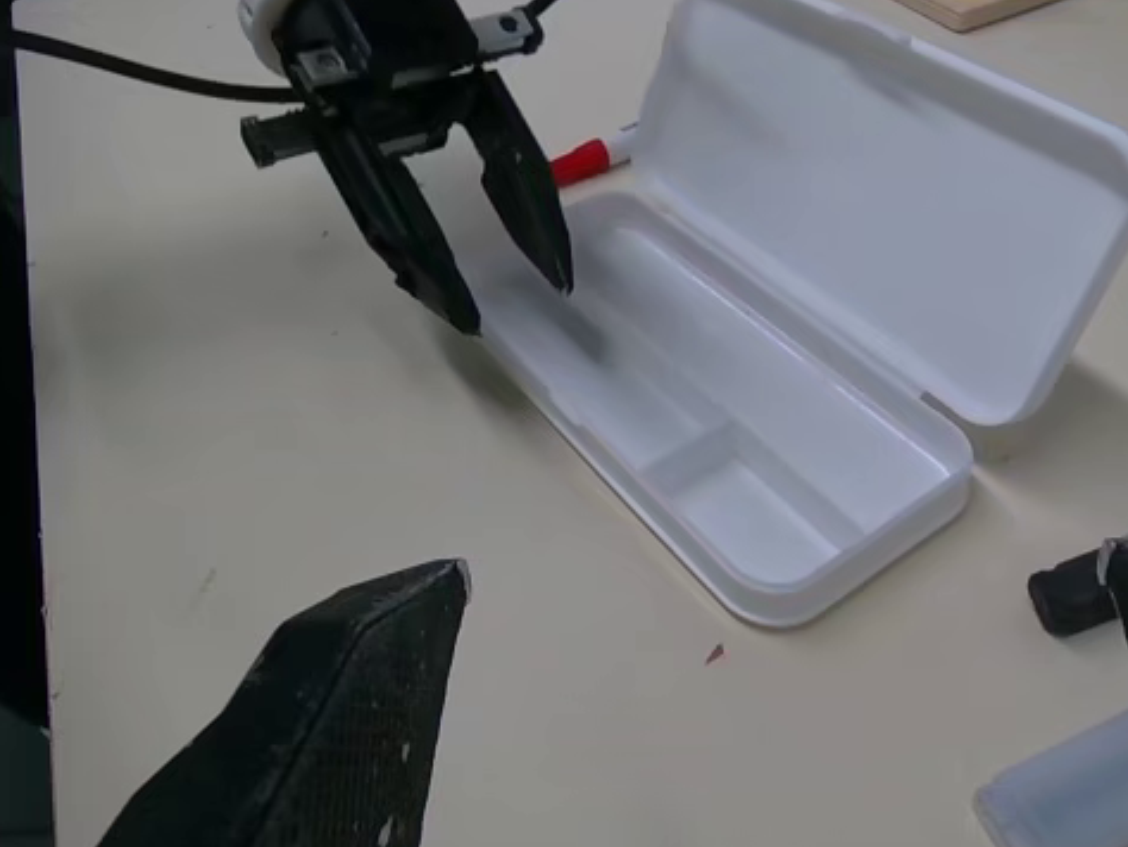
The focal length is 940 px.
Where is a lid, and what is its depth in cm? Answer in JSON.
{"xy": [931, 205], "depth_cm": 28.7}
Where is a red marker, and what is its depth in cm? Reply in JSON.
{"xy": [586, 162], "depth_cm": 41.4}
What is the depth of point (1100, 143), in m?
0.242
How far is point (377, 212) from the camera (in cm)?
28.9
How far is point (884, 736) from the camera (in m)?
0.236
